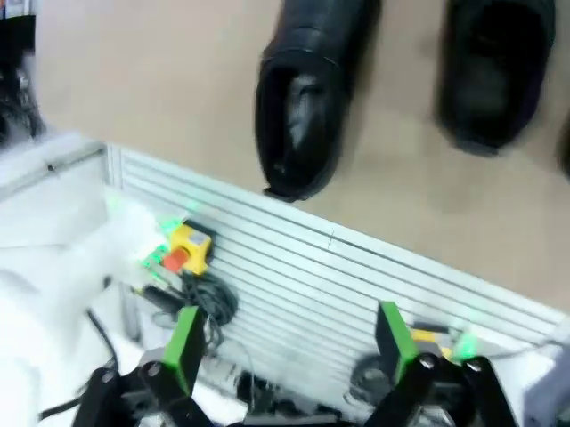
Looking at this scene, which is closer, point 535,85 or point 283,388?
point 535,85

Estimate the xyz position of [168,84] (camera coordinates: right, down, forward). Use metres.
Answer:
(-0.141, -0.165, 0.353)

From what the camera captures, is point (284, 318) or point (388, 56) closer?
point (388, 56)

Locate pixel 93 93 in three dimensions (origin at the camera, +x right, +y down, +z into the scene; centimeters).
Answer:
(-29.0, -19.2, 40.4)

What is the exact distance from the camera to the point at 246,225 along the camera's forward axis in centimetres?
58.6

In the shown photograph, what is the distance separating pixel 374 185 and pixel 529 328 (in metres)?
0.448

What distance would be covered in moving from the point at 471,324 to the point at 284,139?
0.487m

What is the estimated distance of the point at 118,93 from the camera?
1.270ft

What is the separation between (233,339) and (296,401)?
0.876 feet

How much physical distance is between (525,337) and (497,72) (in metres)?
0.531

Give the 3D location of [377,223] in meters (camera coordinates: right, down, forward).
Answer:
(0.099, 0.003, 0.338)

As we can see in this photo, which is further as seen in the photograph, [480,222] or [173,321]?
[173,321]

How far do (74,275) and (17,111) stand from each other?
272.4cm

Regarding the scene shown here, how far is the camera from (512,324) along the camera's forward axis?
0.459 m

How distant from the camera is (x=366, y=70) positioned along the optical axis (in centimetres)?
27.1

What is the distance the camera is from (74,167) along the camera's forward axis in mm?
804

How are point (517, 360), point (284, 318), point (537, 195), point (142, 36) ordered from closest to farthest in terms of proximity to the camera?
point (537, 195)
point (142, 36)
point (517, 360)
point (284, 318)

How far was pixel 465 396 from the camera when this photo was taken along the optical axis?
81 mm

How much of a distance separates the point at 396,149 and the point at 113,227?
54.6 centimetres

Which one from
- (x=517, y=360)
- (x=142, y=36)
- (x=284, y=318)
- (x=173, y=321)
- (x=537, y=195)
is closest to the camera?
(x=537, y=195)

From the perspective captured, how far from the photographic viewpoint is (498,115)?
0.587ft

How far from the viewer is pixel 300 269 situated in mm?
587

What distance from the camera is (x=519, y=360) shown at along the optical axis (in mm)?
462
